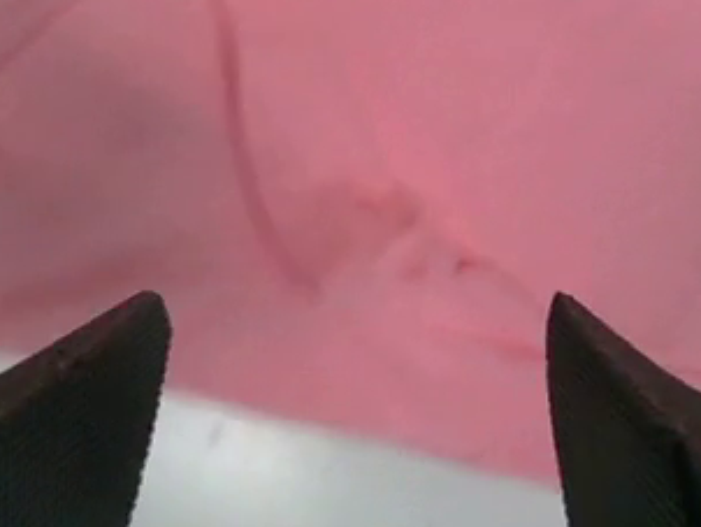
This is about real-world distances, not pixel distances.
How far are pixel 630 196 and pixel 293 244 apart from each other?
186 mm

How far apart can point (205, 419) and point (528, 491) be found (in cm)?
20.1

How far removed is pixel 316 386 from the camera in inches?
14.66

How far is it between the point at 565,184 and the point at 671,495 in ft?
1.11

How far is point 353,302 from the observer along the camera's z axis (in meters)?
0.36

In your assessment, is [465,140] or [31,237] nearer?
[31,237]

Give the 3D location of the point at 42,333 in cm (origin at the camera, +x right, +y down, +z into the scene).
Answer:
(-9.9, 2.2, 30.1)

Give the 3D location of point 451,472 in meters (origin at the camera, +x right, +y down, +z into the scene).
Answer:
(0.049, 0.099, 0.441)

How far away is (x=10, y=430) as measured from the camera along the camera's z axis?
3.65 inches

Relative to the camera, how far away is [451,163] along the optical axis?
36.7cm

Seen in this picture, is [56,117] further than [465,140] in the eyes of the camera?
No

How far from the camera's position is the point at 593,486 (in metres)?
0.12

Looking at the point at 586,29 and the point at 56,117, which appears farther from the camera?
the point at 586,29

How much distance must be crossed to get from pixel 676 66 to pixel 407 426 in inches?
8.24

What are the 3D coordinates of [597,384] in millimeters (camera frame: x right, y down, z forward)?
(30, 15, 111)

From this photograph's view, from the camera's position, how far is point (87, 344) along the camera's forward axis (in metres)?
0.12

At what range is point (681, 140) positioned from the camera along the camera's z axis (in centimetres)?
44.1

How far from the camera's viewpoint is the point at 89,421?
0.11m

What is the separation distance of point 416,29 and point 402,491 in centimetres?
21.4

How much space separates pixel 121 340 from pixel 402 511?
330 mm

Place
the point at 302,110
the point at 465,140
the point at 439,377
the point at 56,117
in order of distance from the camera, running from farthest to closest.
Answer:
the point at 439,377, the point at 465,140, the point at 302,110, the point at 56,117

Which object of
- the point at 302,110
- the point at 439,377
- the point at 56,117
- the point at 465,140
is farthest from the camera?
the point at 439,377

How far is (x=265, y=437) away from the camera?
375 millimetres
